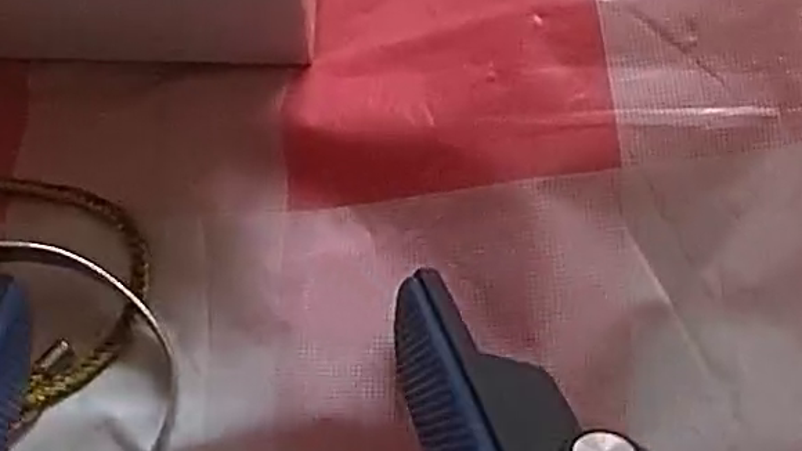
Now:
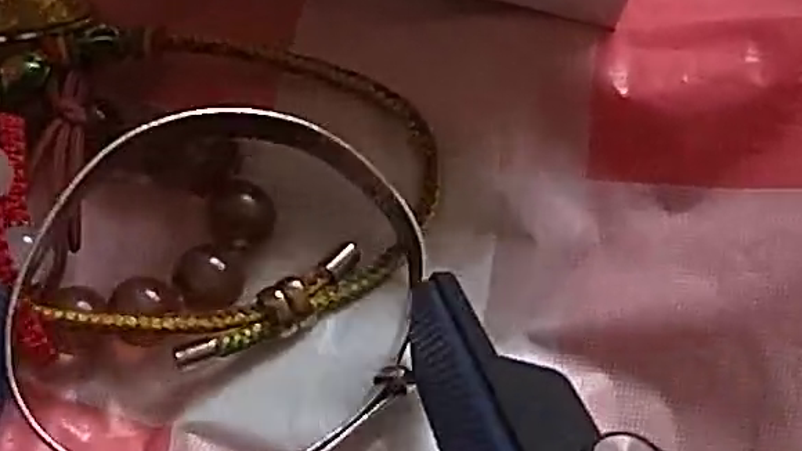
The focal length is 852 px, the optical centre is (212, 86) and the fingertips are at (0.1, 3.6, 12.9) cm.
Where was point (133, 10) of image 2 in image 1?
out of view
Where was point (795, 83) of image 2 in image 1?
[485, 87]
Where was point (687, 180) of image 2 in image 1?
[389, 207]
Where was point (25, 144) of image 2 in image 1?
out of view
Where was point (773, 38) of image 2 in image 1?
[461, 45]
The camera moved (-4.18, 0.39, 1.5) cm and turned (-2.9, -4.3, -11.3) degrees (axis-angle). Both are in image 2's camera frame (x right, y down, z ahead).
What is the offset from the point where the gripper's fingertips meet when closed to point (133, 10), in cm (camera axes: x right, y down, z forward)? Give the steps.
Match in image 1: out of view, so can't triangulate
Estimated depth ~ 16.2 cm
Right of the camera = (x - centre x) * depth / focal length = (133 - 212) * 16.2 / 852 = -1.5 cm
Down from the camera = (y - centre y) * depth / focal length = (10 - 86) * 16.2 / 852 = -1.4 cm
Offset = (right, down, depth) - fingertips = (-1.5, -1.4, 16.2) - (0.1, 3.6, 12.9) = (-1.6, -5.0, 3.3) cm
Between the fingers? no
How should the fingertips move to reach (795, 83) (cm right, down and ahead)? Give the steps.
Match in image 1: (485, 87)
Lens distortion: too large to triangulate
Estimated depth ~ 12.0 cm
Right of the camera ~ 9.9 cm
Down from the camera ~ 0.0 cm
Offset = (right, down, depth) - fingertips = (9.9, 0.0, 12.0) - (0.1, 3.6, 12.9) = (9.8, -3.6, -0.9) cm
Between the fingers? no
